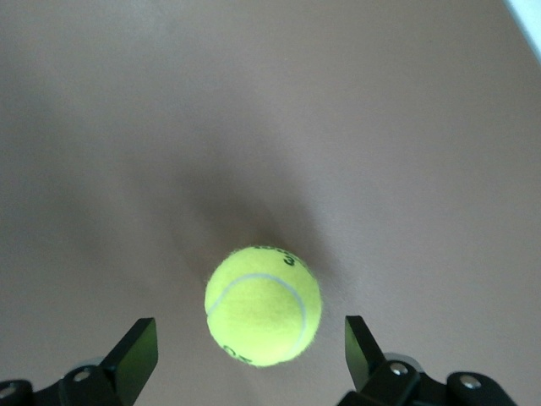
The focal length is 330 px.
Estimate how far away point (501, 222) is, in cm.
22.1
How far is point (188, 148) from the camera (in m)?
0.219
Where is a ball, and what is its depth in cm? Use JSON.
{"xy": [263, 305], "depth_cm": 15.8}
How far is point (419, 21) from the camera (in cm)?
22.3
